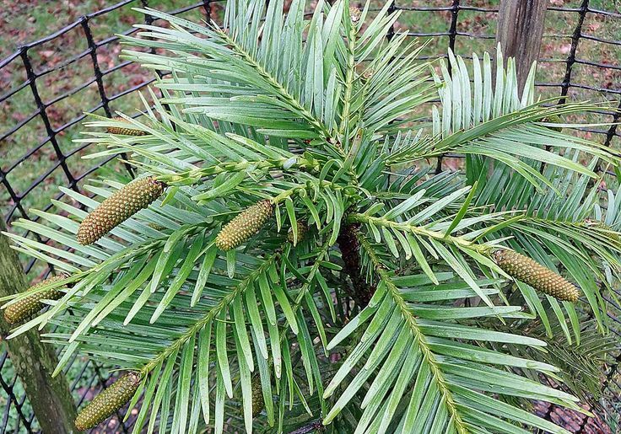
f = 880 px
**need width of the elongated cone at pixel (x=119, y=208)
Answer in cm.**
I'd estimate 2.0 centimeters.

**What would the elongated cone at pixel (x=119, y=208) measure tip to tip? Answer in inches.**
2.9 inches, roughly.

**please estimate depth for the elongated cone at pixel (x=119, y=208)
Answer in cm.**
Depth: 64.4 centimeters.

